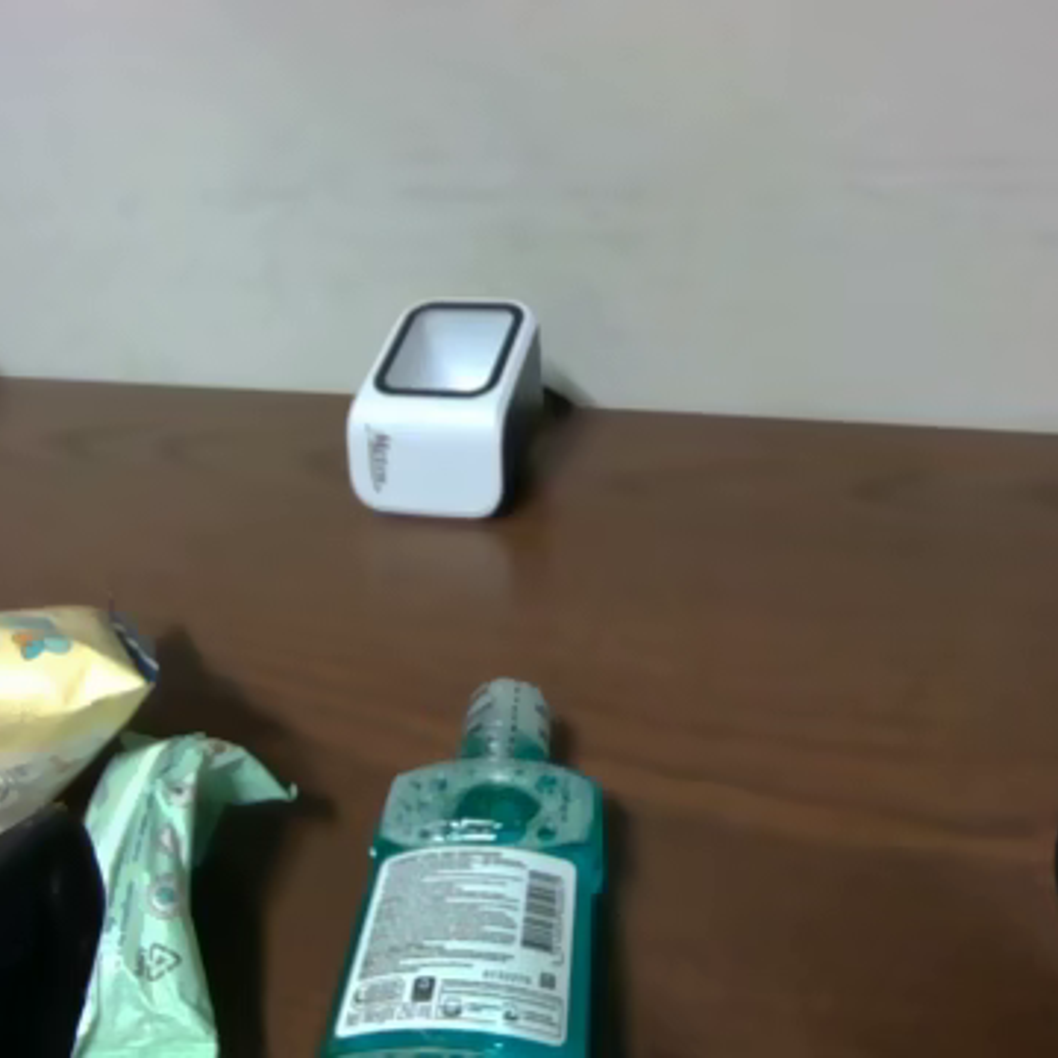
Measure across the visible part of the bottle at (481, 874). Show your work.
Physical size ≈ 6.5 cm
Endpoints: (375, 864), (600, 886)
Size in pixels = √((600 − 375)² + (886 − 864)²) = 226 px
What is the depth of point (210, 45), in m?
0.595
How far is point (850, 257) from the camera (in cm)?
54.3
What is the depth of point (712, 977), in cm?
27.1
